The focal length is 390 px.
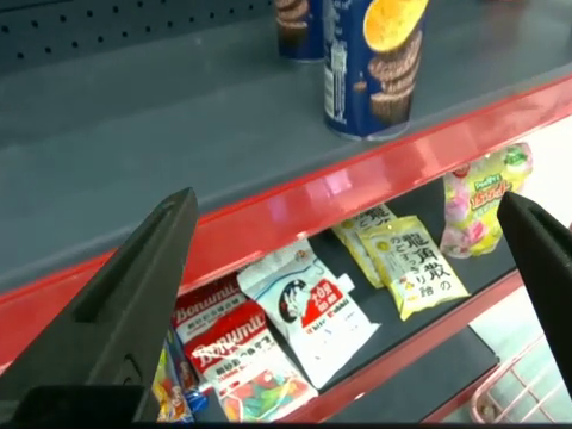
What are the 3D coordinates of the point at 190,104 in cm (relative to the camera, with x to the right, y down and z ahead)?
(-8.0, -9.3, 34.3)

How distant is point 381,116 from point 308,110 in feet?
0.240

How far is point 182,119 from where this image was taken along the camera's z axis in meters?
0.326

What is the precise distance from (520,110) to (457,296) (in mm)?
393

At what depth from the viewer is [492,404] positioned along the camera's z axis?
89.1cm

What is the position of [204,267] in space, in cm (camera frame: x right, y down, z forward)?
(-4.8, 3.3, 24.4)

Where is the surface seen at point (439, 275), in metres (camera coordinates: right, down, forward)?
(0.264, 0.106, 0.647)

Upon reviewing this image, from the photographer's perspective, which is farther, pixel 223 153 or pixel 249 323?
pixel 249 323

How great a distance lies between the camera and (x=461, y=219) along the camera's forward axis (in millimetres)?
639

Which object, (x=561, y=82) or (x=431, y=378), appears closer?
(x=561, y=82)

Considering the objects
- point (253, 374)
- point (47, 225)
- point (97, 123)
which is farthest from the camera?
point (253, 374)

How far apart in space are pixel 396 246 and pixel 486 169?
0.653ft

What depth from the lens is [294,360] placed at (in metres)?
0.587

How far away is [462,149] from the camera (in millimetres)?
306

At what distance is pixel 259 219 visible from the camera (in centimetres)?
25.1

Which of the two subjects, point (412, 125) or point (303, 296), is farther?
point (303, 296)

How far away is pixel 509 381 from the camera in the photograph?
92.1 cm

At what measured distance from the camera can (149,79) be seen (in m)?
0.384

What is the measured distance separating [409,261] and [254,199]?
0.489 m

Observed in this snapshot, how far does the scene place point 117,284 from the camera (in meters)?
0.096

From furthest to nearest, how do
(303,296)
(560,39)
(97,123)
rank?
(303,296), (560,39), (97,123)

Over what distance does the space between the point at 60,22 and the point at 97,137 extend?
17.4 cm

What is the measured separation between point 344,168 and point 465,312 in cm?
50.0
